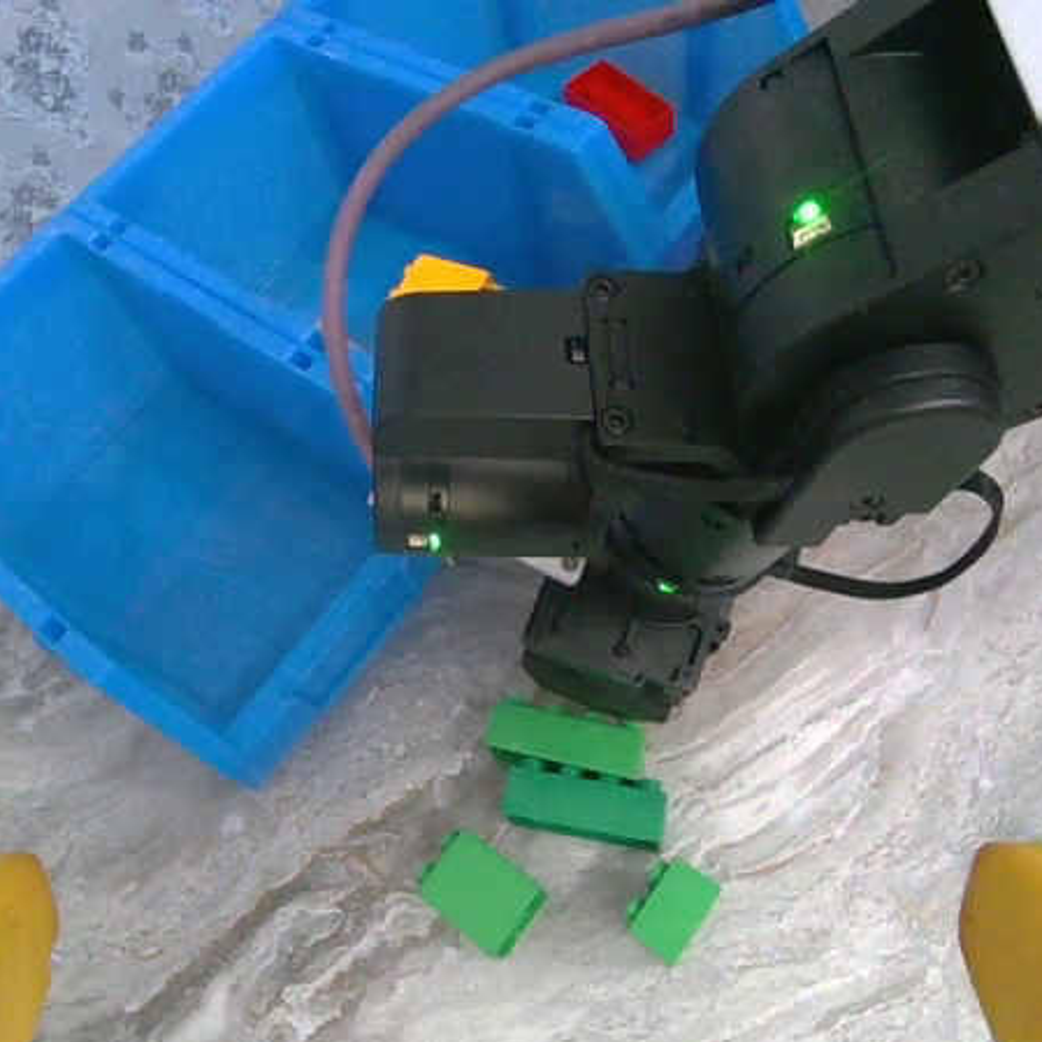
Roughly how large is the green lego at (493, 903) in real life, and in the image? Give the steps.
Actual span ≈ 4.2 cm
Opposite edges: (439, 859), (525, 929)
Span in pixels = √((525 - 439)² + (929 - 859)²) = 111 px
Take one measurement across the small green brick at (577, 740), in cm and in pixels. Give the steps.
Actual span ≈ 6.4 cm
Opposite edges: (488, 728), (644, 750)
Span in pixels = √((644 - 488)² + (750 - 728)²) = 158 px
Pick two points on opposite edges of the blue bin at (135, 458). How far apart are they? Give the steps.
Actual span ≈ 15.0 cm
Opposite edges: (31, 622), (288, 341)
Span in pixels = √((288 - 31)² + (622 - 341)²) = 381 px
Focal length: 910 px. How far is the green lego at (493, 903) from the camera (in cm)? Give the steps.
Distance from the camera = focal length × actual span / span in pixels = 910 × 4.2 / 111 = 34.4 cm
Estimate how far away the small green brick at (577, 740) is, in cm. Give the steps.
Distance from the camera = focal length × actual span / span in pixels = 910 × 6.4 / 158 = 36.9 cm
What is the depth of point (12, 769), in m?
0.441
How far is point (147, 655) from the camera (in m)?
0.452
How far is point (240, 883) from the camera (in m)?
0.398
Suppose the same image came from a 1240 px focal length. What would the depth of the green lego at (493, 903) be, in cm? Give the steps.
Distance from the camera = focal length × actual span / span in pixels = 1240 × 4.2 / 111 = 46.9 cm
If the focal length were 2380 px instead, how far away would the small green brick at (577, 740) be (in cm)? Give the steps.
Distance from the camera = focal length × actual span / span in pixels = 2380 × 6.4 / 158 = 96.4 cm
